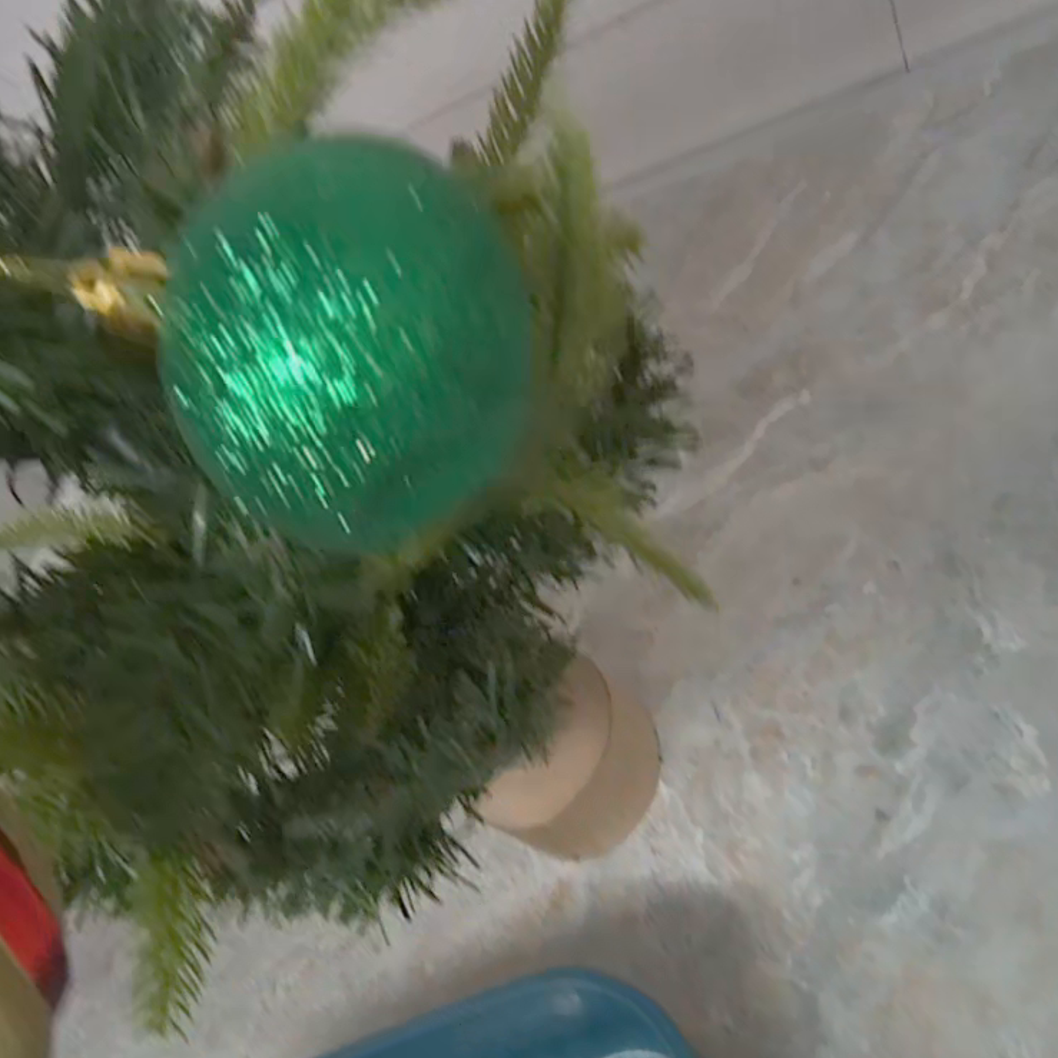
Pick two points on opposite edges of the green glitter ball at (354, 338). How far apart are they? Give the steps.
Real span ≈ 5.5 cm
Opposite edges: (182, 425), (514, 259)
Span in the image = √((514 − 182)² + (425 − 259)²) = 371 px
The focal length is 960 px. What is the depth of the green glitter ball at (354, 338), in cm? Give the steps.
Distance = focal length × real span ÷ span in the image = 960 × 5.5 ÷ 371 = 14.2 cm
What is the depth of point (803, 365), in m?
0.450
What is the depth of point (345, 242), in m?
0.135
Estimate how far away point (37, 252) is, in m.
0.217
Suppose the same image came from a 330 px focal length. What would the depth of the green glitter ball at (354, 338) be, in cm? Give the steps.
Distance = focal length × real span ÷ span in the image = 330 × 5.5 ÷ 371 = 4.9 cm
